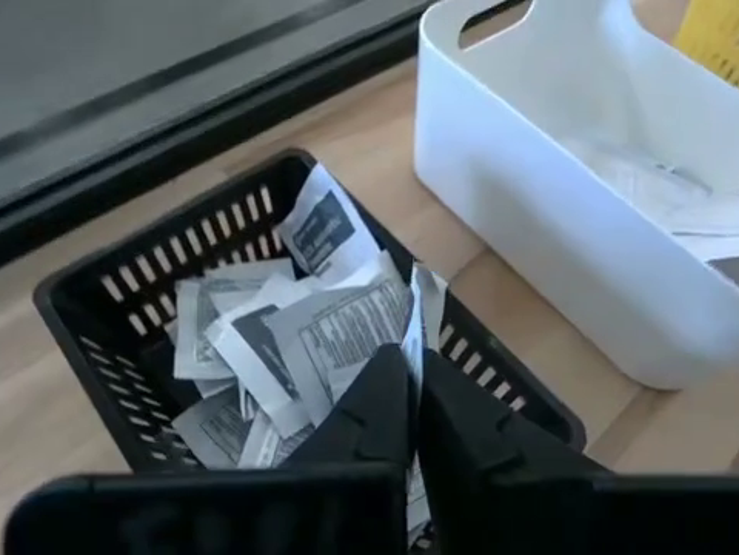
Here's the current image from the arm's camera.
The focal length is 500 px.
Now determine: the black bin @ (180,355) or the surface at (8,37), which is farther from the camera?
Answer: the surface at (8,37)
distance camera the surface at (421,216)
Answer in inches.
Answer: 10.2 inches
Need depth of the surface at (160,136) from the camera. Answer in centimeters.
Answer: 25.3 centimeters
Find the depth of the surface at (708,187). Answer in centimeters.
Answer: 27.3 centimeters
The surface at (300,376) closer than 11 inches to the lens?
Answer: yes
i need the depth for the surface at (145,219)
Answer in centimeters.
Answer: 24.5 centimeters
